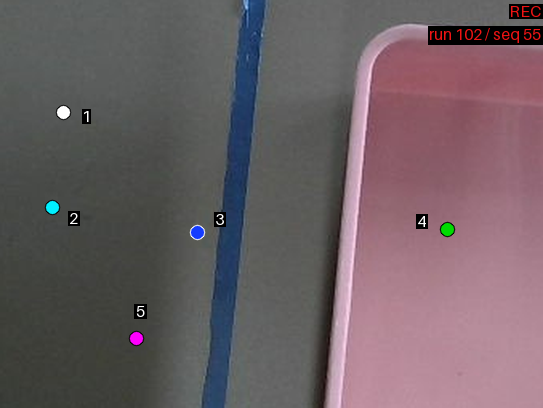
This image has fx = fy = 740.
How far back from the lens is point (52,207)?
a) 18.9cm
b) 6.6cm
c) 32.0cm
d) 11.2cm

c)

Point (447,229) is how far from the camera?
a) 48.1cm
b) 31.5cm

b)

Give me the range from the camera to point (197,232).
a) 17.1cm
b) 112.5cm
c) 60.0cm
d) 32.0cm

d)

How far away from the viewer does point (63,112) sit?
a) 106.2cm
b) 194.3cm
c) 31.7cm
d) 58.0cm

c)

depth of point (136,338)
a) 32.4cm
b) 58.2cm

a)

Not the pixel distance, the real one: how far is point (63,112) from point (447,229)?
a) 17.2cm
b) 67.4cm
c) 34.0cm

a)

